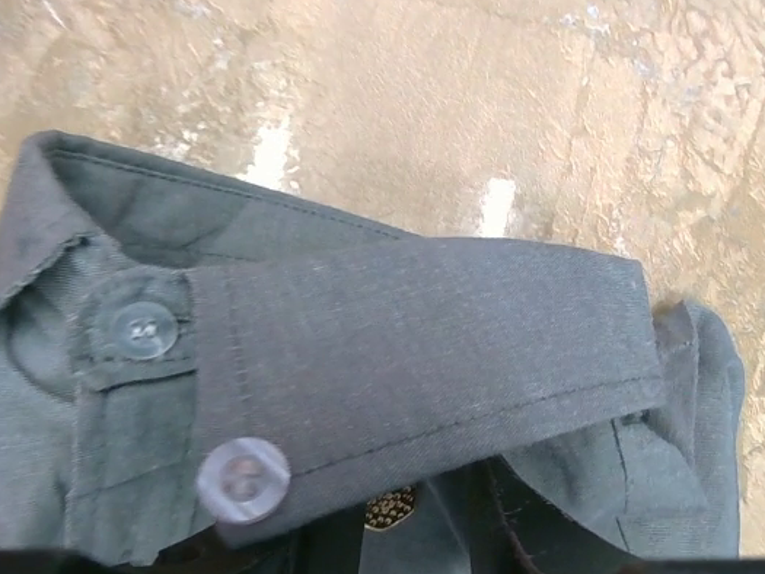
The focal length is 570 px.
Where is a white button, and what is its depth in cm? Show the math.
Position in the image: (242, 482)
Edges: (211, 512), (275, 449)
Size in the image = sqrt((275 - 211)^2 + (512 - 449)^2) = 90 px
Actual size: about 1.3 cm
Distance = focal length * actual size / size in the image = 570 * 1.3 / 90 = 8.2 cm
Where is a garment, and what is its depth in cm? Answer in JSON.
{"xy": [391, 356], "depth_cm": 10.6}
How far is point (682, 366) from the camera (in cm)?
18.7
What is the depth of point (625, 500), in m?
0.140
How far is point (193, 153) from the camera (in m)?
0.175
